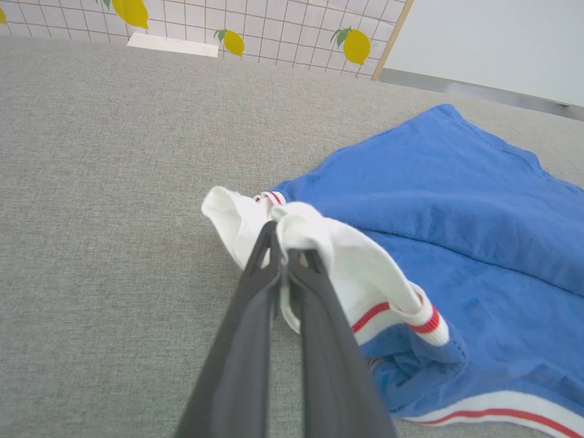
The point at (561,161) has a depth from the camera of 36.1 cm.
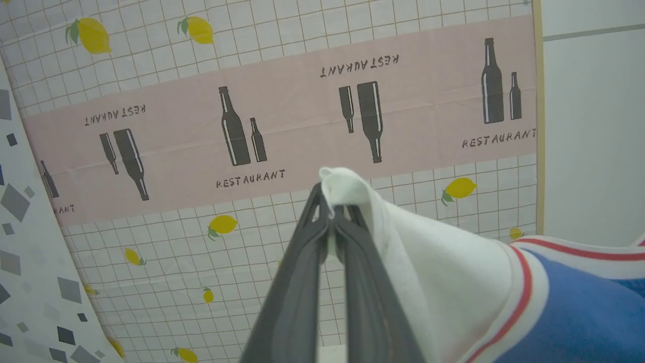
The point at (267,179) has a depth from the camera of 59.2 cm.
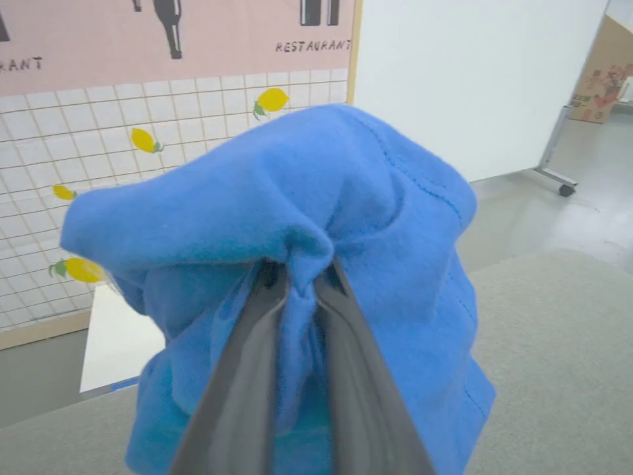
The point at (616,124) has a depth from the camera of 218.7 cm.
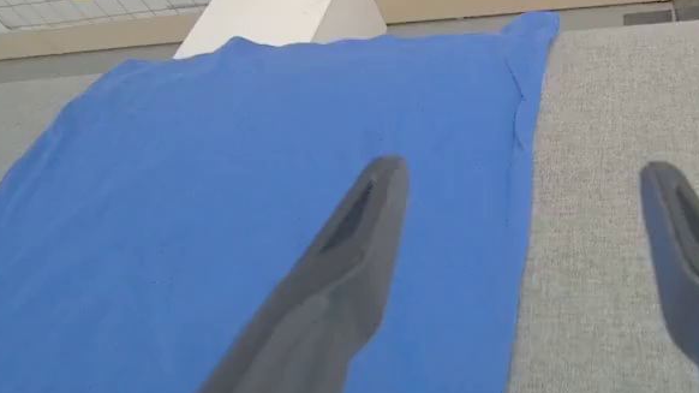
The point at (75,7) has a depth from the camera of 121.3 cm.
